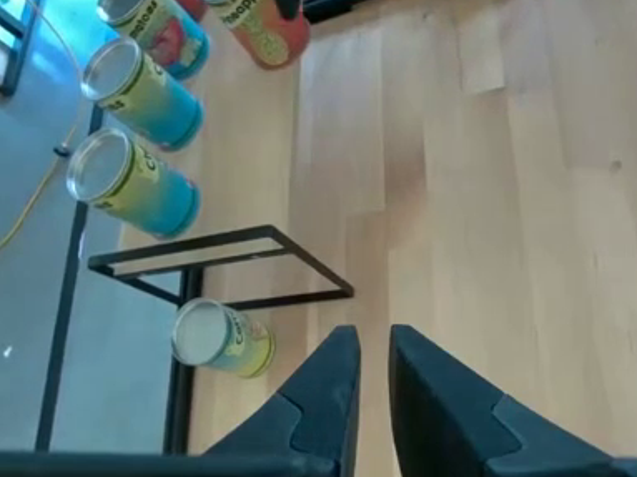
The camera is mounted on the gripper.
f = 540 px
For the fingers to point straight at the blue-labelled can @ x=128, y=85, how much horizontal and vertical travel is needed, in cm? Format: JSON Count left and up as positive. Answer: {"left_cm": 18.3, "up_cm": 3.6}
